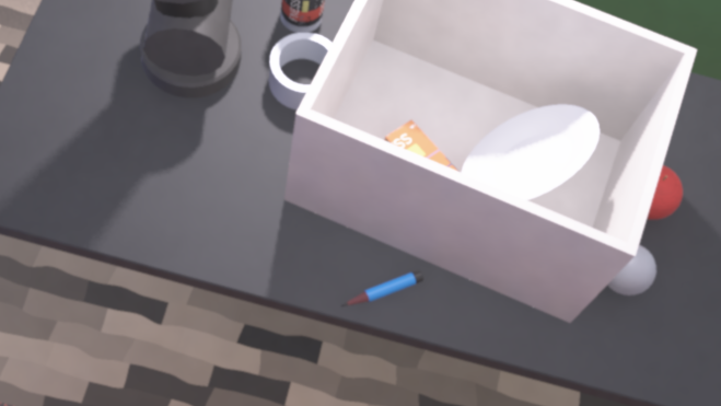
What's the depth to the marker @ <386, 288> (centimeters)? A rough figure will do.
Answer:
Around 125 cm
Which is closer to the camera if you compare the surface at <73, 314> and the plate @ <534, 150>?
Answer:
The plate @ <534, 150>
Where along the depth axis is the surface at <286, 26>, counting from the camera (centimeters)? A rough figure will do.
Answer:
Around 142 cm
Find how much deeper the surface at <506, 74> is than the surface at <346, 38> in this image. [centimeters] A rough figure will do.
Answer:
Around 22 cm
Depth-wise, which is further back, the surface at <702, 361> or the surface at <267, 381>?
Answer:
The surface at <267, 381>
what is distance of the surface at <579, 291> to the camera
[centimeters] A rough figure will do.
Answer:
Around 119 cm
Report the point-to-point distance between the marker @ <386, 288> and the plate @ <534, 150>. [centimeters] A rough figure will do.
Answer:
Around 26 cm
